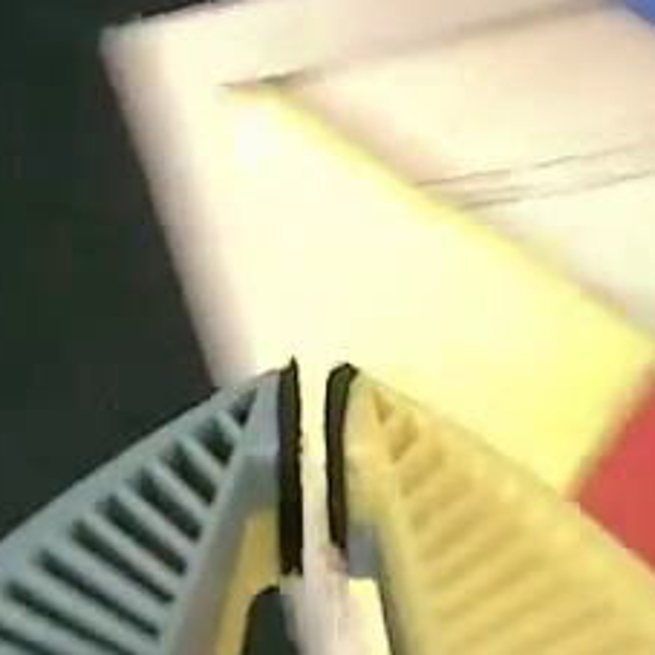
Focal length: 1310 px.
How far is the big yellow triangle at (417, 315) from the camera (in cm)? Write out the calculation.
Real span ≈ 6.1 cm
Endpoints: (246, 204), (606, 438)
Span in pixels = √((606 − 246)² + (438 − 204)²) = 429 px
Depth = focal length × real span / span in pixels = 1310 × 6.1 / 429 = 18.6 cm
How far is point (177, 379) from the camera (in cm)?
18.9
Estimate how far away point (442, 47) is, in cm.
17.5
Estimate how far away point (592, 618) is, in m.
0.10
